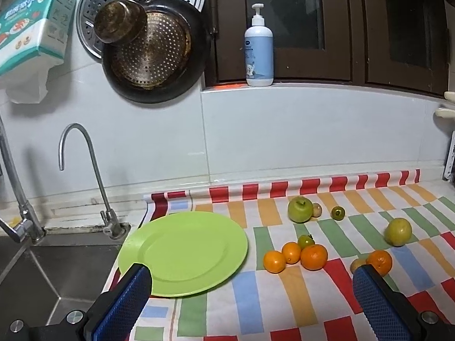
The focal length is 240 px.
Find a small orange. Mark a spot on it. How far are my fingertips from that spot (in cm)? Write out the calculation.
Where the fingertips would meet: at (251, 260), depth ≈ 13.1 cm
Small orange: at (313, 255), depth ≈ 34.2 cm
Ahead = object depth - fingertip depth = 34.2 - 13.1 = 21.1 cm
Right of the fingertips ≈ 9.0 cm
Down from the fingertips ≈ 5.1 cm
Straight-line distance = √(ahead² + right² + down²) = √(21.1² + 9.0² + 5.1²) = 23.5 cm
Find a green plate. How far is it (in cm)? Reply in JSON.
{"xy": [189, 251], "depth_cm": 39.5}
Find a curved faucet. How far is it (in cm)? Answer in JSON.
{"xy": [112, 228], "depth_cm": 44.6}
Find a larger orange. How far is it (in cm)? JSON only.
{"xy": [379, 259], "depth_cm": 31.4}
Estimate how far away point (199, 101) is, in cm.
46.6
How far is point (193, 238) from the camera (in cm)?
42.6
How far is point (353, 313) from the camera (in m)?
0.273
